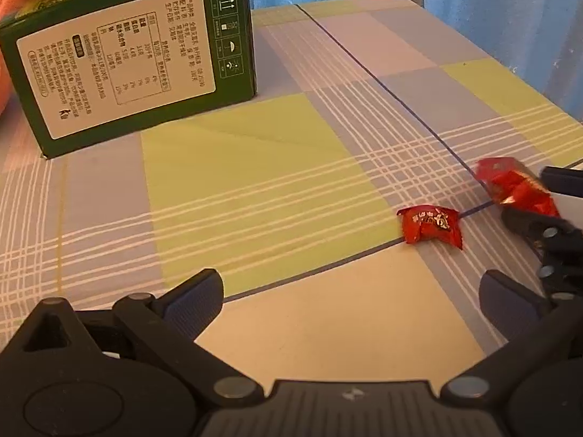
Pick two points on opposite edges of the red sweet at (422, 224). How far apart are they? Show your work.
True size ≈ 3.6 cm
Edge pixels: (402, 222), (458, 228)
Apparent size = √((458 - 402)² + (228 - 222)²) = 56 px
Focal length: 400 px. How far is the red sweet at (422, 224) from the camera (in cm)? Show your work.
Depth = focal length × true size / apparent size = 400 × 3.6 / 56 = 25.7 cm
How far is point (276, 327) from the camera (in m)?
0.198
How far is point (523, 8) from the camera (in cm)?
63.8
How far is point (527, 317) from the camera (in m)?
0.096
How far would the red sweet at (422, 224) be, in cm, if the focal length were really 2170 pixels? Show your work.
Depth = focal length × true size / apparent size = 2170 × 3.6 / 56 = 139.5 cm
